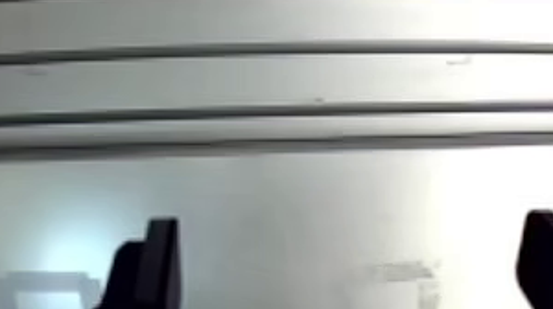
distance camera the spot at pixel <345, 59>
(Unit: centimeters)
53.8 centimeters
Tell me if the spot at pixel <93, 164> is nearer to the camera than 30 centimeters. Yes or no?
No
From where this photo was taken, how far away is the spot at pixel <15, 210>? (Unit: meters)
0.545 meters
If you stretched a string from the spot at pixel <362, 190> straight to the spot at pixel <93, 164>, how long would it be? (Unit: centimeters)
21.7 centimeters
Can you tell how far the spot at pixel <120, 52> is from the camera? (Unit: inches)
20.5 inches
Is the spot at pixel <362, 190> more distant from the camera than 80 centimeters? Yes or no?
No
